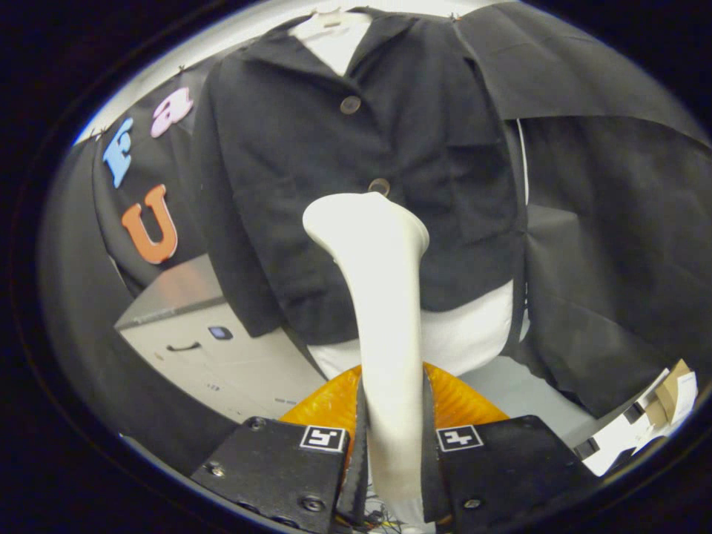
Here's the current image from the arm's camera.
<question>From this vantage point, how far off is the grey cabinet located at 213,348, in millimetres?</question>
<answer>I'd estimate 365 millimetres.</answer>
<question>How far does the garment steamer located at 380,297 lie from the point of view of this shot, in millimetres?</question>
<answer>The depth is 124 millimetres.</answer>
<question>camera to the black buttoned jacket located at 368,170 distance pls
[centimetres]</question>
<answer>The depth is 24.6 centimetres.</answer>
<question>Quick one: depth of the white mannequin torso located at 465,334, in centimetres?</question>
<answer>It's roughly 32.4 centimetres from the lens.</answer>
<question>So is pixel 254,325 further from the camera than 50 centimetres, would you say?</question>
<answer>No.</answer>
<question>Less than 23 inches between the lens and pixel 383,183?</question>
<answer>Yes.</answer>
